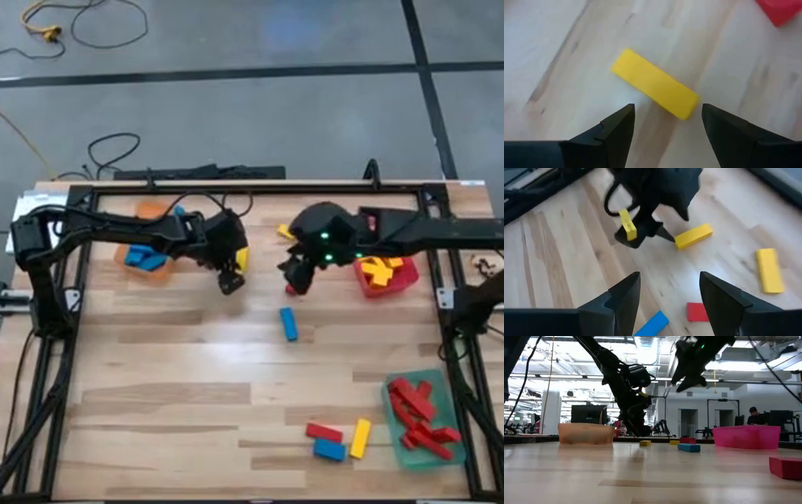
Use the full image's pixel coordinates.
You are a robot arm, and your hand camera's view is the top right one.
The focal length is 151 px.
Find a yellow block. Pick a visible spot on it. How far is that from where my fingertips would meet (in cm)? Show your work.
Where the fingertips would meet: at (668, 112), depth ≈ 11.0 cm
Yellow block: at (655, 89), depth ≈ 12.3 cm
Ahead = object depth − fingertip depth = 12.3 − 11.0 = 1.3 cm
Right of the fingertips ≈ -0.9 cm
Down from the fingertips ≈ -1.6 cm
Straight-line distance = √(ahead² + right² + down²) = √(1.3² + (-0.9)² + (-1.6)²) = 2.2 cm
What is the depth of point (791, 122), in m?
0.14
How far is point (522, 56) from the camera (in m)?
0.14
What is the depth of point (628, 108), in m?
0.10
